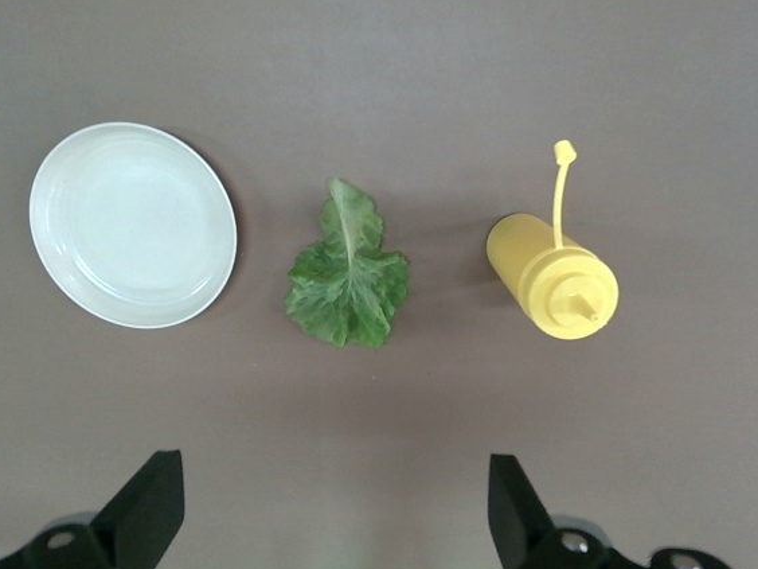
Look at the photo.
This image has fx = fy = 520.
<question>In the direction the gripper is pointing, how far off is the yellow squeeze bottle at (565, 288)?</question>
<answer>19 cm</answer>
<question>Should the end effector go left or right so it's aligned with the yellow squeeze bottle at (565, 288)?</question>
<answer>Right</answer>
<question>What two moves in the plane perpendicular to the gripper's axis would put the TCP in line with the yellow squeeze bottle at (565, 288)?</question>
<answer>Right 14 cm and up 3 cm</answer>
